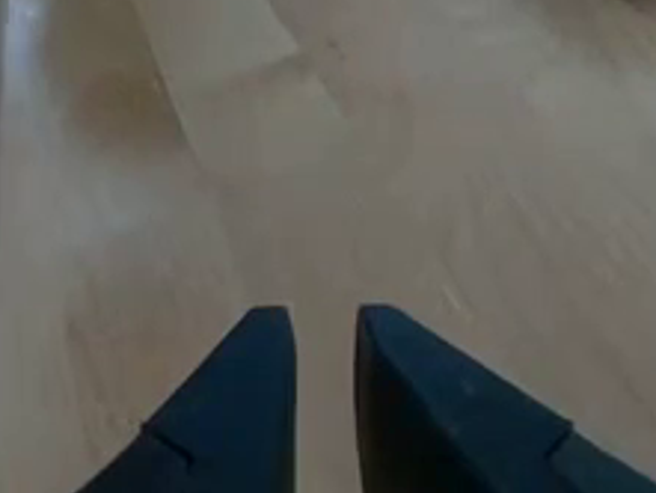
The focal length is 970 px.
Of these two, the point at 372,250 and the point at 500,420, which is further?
the point at 372,250

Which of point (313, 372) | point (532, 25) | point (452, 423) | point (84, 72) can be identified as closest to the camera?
point (452, 423)

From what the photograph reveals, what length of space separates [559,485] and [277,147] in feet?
0.675

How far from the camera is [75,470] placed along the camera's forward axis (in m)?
0.201

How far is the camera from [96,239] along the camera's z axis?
10.06 inches

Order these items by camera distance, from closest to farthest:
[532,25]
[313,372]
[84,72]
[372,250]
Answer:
[313,372] < [372,250] < [532,25] < [84,72]

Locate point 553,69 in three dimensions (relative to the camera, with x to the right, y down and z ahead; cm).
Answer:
(6.0, -4.8, 26.5)

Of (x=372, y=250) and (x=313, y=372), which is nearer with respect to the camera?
(x=313, y=372)

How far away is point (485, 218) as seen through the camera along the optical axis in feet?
0.754

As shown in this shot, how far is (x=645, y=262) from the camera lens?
0.689ft

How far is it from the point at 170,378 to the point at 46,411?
3.0 cm

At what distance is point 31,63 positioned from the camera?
0.337m

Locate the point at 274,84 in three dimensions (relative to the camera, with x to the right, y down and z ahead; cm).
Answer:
(-1.7, -4.9, 29.0)

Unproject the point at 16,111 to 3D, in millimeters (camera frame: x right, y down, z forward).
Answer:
(-105, -45, 314)

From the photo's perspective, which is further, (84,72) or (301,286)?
(84,72)

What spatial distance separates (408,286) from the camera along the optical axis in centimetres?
21.9

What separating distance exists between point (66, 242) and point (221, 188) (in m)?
0.044

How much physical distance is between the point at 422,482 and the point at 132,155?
0.214 meters

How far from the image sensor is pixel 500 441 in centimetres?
7.5

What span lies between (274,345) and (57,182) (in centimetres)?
20.1

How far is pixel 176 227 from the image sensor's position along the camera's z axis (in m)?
0.251

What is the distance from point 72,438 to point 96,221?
0.073 meters

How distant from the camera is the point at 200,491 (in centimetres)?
6.5
